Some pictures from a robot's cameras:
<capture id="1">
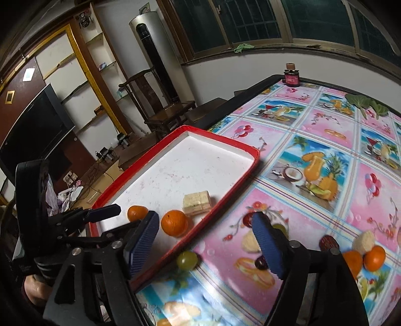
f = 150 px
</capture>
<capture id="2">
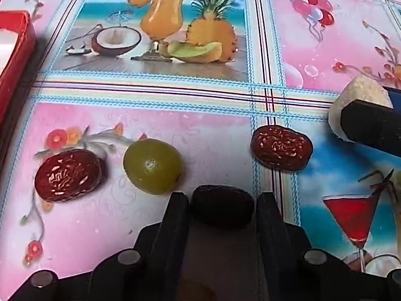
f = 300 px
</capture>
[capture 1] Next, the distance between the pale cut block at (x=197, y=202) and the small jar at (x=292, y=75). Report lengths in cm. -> ~53.9 cm
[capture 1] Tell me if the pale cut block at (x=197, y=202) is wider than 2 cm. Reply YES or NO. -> YES
